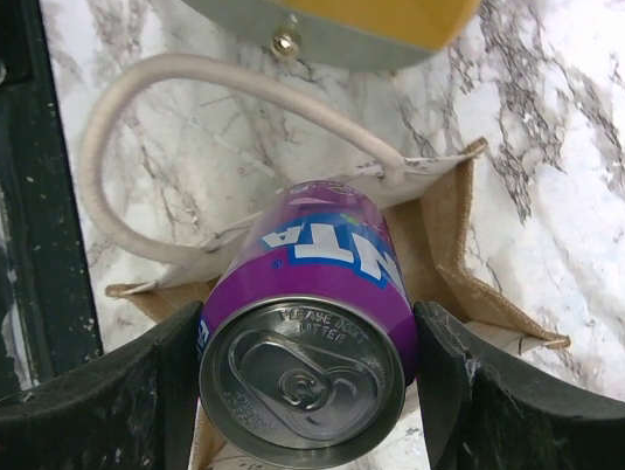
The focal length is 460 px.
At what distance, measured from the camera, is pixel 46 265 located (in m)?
0.406

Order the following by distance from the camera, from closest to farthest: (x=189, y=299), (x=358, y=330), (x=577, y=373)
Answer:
(x=358, y=330), (x=189, y=299), (x=577, y=373)

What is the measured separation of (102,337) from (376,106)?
30.8cm

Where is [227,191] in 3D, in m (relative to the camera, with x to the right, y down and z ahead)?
(-0.073, -0.037, 0.401)

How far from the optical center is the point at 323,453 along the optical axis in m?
0.125

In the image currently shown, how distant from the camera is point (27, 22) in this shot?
41.8 centimetres

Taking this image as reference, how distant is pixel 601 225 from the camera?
0.382 m

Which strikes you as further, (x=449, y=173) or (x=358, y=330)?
(x=449, y=173)

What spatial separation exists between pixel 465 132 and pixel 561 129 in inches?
3.27

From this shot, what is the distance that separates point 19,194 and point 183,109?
162mm

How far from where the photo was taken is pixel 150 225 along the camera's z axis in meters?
0.403

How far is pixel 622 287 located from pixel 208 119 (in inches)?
15.10

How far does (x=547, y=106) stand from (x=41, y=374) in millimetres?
493

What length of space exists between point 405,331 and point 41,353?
1.270 ft

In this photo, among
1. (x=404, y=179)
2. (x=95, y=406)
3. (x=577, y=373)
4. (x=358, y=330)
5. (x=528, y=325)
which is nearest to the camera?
(x=95, y=406)

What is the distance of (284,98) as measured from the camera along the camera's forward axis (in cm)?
19.6

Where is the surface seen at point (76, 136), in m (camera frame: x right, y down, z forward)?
(-0.205, -0.086, 0.411)

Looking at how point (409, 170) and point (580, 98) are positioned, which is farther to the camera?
point (580, 98)

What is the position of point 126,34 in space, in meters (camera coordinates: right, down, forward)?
(-0.163, -0.175, 0.414)

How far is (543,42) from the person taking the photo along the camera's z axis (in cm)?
39.4

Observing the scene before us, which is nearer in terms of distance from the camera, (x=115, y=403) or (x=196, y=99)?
(x=115, y=403)

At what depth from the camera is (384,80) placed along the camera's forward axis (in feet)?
1.309

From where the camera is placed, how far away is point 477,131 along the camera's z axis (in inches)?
15.44
